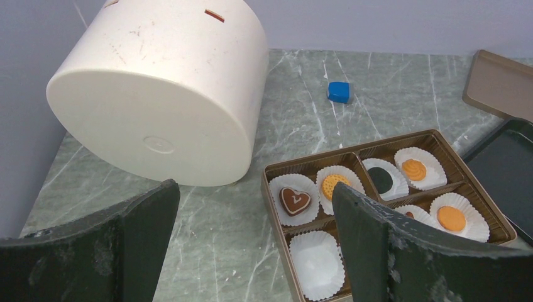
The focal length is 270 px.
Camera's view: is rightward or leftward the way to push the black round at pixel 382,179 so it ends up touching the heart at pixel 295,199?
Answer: Leftward.
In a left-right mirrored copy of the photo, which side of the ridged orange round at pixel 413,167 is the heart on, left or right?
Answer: Right.
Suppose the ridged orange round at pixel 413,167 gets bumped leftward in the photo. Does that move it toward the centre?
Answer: Yes.
